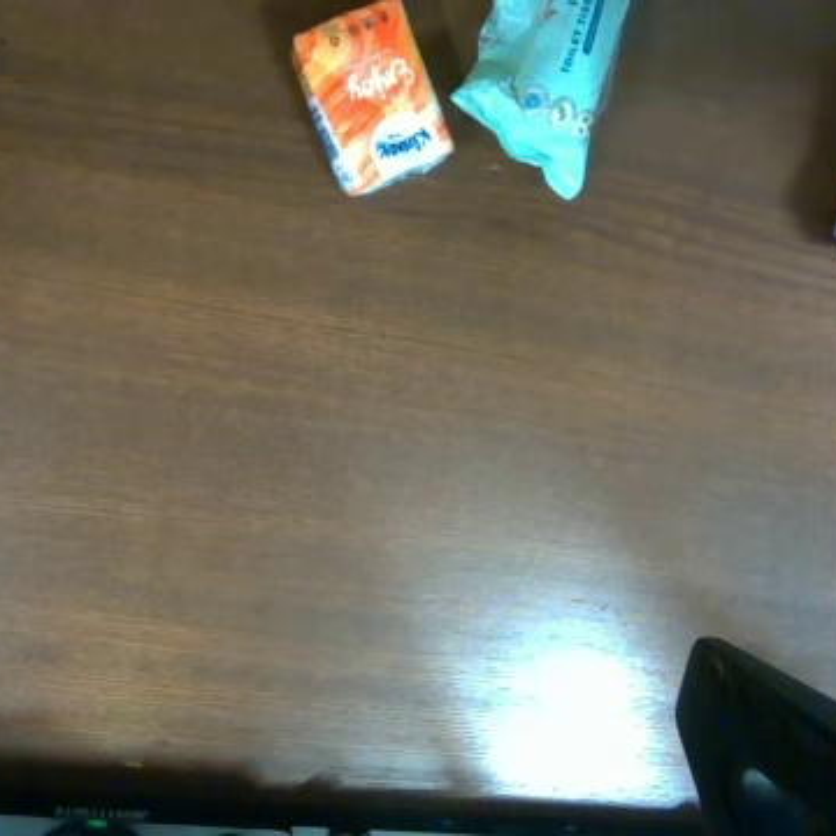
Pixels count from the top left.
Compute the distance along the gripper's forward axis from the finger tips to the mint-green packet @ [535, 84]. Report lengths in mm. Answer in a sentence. The along-axis distance from the fingertips to the mint-green packet @ [535, 84] works out to 299 millimeters.
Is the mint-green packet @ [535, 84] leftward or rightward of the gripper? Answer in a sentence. The lateral correction needed for the mint-green packet @ [535, 84] is to the right.
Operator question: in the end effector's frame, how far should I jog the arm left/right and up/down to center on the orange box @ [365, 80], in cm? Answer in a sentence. Move the gripper 2.4 centimeters to the right and 6.0 centimeters up.
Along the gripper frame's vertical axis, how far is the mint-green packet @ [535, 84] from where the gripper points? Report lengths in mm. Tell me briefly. You'd move 59 millimeters up.
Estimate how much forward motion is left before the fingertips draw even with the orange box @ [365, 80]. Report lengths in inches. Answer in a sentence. Depth-wise, along the approach, the orange box @ [365, 80] lies in front of the fingers by 12.0 inches.
